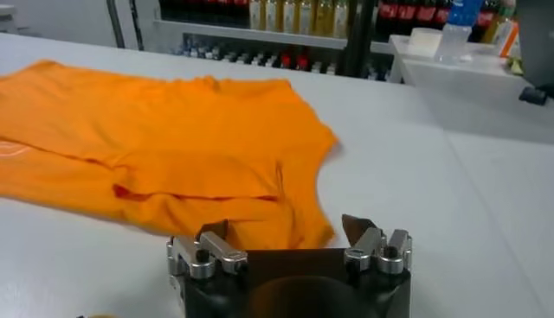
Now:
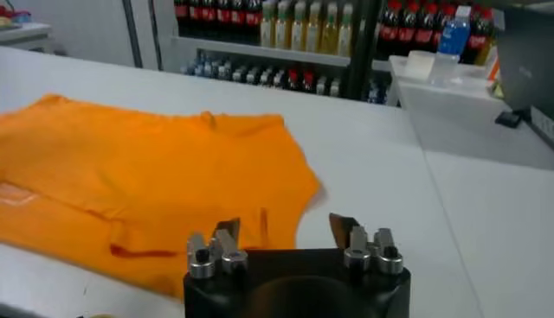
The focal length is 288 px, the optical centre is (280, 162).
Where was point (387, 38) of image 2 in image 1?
[386, 17]
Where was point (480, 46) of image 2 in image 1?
[487, 23]
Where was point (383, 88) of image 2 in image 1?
[382, 73]
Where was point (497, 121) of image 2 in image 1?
[521, 98]
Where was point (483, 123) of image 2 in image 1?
[503, 100]
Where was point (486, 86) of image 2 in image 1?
[499, 63]
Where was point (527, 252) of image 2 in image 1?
out of view
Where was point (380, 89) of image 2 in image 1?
[379, 73]
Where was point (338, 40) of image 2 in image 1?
[334, 20]
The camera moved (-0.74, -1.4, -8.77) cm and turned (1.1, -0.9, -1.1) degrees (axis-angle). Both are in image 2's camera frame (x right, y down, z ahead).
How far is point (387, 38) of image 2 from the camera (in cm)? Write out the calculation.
In image 1: (386, 17)
Lens distortion: small
Without the rotation = (386, 17) rotated by (-1.1, 0.9, 1.1) degrees = (393, 25)
Disparity in y = 25 - 38 = -13 px
Pixels from centre = 25 - 162 = -137 px
Depth = (focal length * move down - pixels from centre * move ahead) / disparity = (288 * (-1.4) - (-137) * (-8.77)) / (-13) = (-403.2 - 1201.49) / (-13) = -1604.69 / (-13) = 123.4 cm
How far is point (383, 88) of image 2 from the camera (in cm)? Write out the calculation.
In image 1: (382, 73)
Lens distortion: small
Without the rotation = (382, 73) rotated by (-1.1, 0.9, 1.1) degrees = (388, 81)
Disparity in y = 81 - 88 = -7 px, too small to triangulate
Depth: about 141.5 cm
